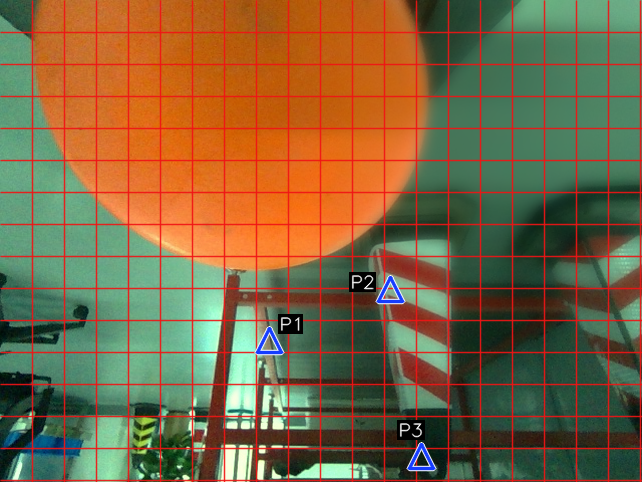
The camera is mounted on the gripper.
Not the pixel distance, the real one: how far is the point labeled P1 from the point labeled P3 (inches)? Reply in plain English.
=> The segment joining the point labeled P1 and the point labeled P3 has a length of 38.6 inches.
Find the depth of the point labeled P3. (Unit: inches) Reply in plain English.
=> From the lens, the point labeled P3 is about 35.2 inches away.
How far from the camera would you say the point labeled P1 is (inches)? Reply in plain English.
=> The point labeled P1 has a depth from the camera of 69.9 inches.
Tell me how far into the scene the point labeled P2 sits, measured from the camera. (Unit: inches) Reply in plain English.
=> From the lens, the point labeled P2 is about 41.3 inches away.
